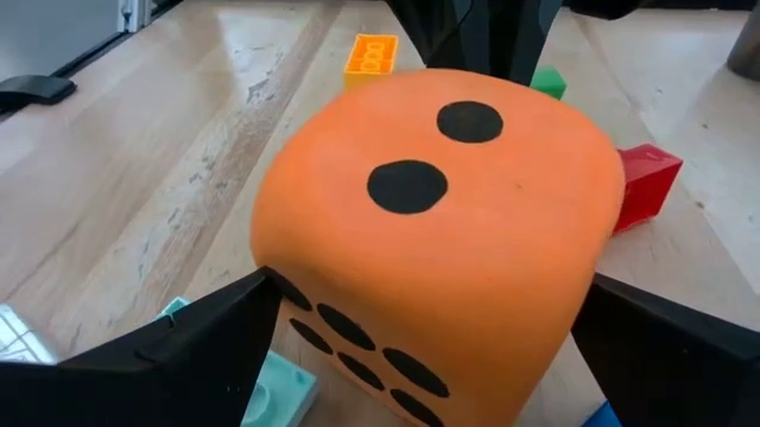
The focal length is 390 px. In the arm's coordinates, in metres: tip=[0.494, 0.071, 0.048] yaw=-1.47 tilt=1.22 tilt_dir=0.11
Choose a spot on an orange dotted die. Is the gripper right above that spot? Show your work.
Orange dotted die: pixel (436, 209)
Going straight down, the gripper lands at: (418, 281)
Offset right in the picture ≈ 0.000 m
Offset up in the picture ≈ -0.015 m, after correcting for the viewing angle (in raw pixels, the point is above the landing spot)
Picture right, in the arm's axes = (cos(yaw), sin(yaw)) = (cos(-1.47), sin(-1.47)) = (0.101, -0.995)
Picture up, in the arm's axes = (-sin(yaw), cos(yaw)) = (0.995, 0.101)
Move = offset right × picture right + offset up × picture up = 0.000 × (0.101, -0.995) + (-0.015) × (0.995, 0.101) = (-0.015, -0.002) m
Target = tip + move = (0.494, 0.071) + (-0.015, -0.002) = (0.479, 0.069) m
Distance to move = √((-0.015)² + (-0.002)²) = 0.015 m
Lined up (within 0.02 m)? 0.015 < 0.02, so yes
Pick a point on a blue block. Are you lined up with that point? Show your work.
Blue block: pixel (286, 384)
Going straight down, the gripper lands at: (418, 281)
Offset right in the picture ≈ -0.041 m
Offset up in the picture ≈ -0.014 m
Picture right, in the arm's axes = (cos(yaw), sin(yaw)) = (cos(-1.47), sin(-1.47)) = (0.101, -0.995)
Picture up, in the arm's axes = (-sin(yaw), cos(yaw)) = (0.995, 0.101)
Move = offset right × picture right + offset up × picture up = -0.041 × (0.101, -0.995) + (-0.014) × (0.995, 0.101) = (-0.018, 0.039) m
Target = tip + move = (0.494, 0.071) + (-0.018, 0.039) = (0.476, 0.110) m
Distance to move = √((-0.018)² + 0.039²) = 0.043 m
Lined up (within 0.02 m)? 0.043 ≥ 0.02, so no
